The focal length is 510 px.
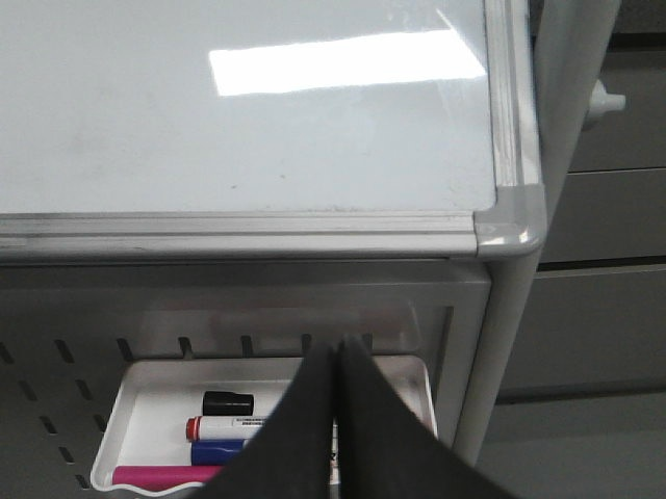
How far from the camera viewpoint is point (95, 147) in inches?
9.06

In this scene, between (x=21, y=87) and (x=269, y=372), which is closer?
(x=21, y=87)

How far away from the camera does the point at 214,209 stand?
226mm

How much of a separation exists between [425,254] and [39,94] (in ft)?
0.618

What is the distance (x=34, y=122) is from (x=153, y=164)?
2.24 inches

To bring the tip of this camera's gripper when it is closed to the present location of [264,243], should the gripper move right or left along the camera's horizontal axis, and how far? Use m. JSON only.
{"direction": "left", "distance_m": 0.032}

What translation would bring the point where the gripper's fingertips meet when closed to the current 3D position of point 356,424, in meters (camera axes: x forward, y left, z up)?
(-0.039, -0.002, 0.003)

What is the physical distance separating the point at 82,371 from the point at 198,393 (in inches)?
3.17

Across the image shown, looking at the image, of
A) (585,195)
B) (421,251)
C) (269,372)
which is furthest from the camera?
(585,195)

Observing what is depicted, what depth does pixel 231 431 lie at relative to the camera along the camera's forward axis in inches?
12.58

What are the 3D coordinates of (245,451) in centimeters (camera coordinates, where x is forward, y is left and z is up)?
(7.2, 1.3, -3.0)

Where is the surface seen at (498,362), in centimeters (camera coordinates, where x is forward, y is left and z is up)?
(32.7, -10.3, -7.9)

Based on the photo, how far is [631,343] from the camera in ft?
2.959

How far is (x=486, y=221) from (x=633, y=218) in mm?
656

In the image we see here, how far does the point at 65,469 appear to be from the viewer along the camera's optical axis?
0.423 meters

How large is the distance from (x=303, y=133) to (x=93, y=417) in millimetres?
286

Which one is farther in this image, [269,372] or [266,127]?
[269,372]

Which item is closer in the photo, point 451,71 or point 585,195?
point 451,71

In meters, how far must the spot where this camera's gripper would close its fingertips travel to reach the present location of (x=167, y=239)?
0.132

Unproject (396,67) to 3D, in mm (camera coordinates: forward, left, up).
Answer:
(241, -28, 81)

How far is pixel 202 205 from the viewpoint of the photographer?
226 mm

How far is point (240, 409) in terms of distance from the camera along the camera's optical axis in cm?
33.3

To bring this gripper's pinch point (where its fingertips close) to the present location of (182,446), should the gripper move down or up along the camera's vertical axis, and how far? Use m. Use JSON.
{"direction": "down", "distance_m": 0.098}

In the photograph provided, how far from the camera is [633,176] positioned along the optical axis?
2.351ft

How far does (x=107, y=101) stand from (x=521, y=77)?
190 mm

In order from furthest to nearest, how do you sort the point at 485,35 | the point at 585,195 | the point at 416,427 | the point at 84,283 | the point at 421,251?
the point at 585,195 → the point at 84,283 → the point at 485,35 → the point at 421,251 → the point at 416,427

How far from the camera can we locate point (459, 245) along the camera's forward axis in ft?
0.729
